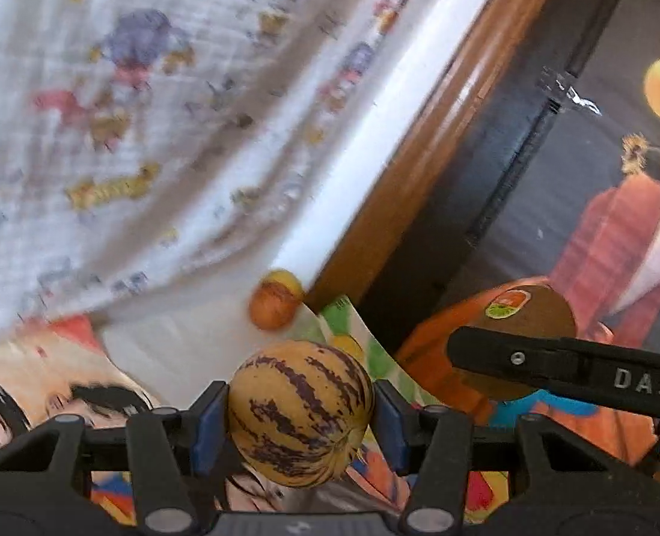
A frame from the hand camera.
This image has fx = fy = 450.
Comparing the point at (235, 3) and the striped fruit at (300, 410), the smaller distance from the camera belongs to the striped fruit at (300, 410).
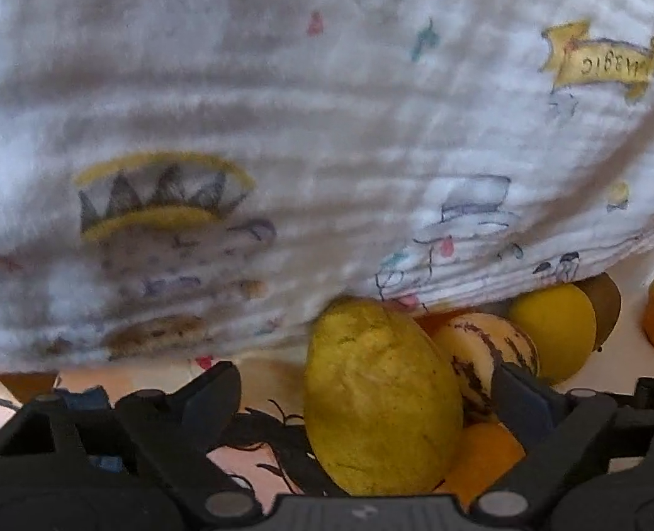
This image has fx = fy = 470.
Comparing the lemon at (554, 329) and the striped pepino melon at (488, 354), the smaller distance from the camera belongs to the striped pepino melon.
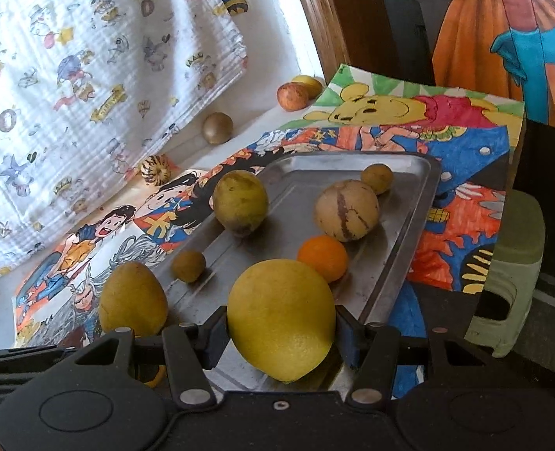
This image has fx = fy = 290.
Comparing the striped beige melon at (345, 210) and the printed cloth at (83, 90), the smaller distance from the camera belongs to the striped beige melon.
